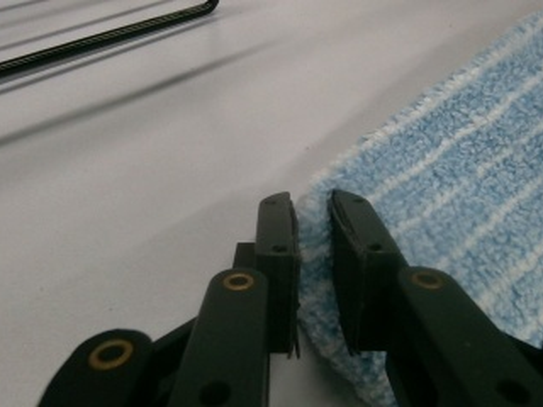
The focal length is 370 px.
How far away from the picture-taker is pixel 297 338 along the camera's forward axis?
8.9cm

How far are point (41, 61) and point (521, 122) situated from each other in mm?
174

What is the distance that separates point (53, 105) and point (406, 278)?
12.4cm

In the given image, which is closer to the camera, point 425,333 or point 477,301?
point 425,333

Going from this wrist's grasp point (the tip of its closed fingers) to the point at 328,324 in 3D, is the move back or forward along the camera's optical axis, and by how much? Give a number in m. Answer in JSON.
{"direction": "back", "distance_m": 0.025}

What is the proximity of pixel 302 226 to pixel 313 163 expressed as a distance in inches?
1.58

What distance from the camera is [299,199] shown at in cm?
10.7

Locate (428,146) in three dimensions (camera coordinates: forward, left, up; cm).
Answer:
(11.9, -5.1, 1.8)

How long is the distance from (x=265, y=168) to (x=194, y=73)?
0.159 feet

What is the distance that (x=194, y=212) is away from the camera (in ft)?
0.383

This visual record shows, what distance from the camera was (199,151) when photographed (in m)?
0.127

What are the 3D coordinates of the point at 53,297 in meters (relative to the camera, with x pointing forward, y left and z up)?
(0.099, 0.059, -0.026)

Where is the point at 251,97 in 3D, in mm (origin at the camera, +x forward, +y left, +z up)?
(141, 7, 40)

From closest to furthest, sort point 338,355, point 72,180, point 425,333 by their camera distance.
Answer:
point 425,333
point 338,355
point 72,180

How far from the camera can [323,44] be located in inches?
6.29

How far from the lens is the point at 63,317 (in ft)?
0.321

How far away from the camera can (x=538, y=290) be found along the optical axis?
10.0 cm

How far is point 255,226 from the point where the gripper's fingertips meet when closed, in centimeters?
1.6

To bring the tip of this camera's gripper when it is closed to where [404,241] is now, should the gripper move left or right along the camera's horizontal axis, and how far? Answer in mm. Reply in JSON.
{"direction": "right", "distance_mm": 27}

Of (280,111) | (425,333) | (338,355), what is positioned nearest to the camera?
(425,333)

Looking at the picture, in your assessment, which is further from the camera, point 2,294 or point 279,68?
point 279,68

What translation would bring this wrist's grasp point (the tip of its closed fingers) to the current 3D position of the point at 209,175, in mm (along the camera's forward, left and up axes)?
(10, 31, 17)

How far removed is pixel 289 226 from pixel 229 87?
0.077 metres

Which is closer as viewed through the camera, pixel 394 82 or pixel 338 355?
pixel 338 355

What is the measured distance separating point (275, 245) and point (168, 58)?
10.1cm

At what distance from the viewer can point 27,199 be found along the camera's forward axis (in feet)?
0.361

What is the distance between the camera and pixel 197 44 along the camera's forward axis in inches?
5.82
